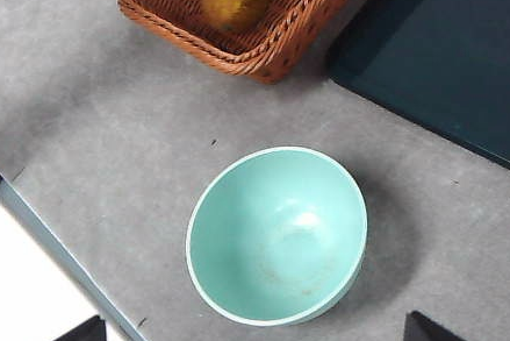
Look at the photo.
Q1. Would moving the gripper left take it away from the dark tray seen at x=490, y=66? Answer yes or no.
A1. Yes.

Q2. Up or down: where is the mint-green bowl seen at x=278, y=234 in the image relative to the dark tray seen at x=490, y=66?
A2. Down.

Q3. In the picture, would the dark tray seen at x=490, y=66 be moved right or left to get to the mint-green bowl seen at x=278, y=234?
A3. Left.

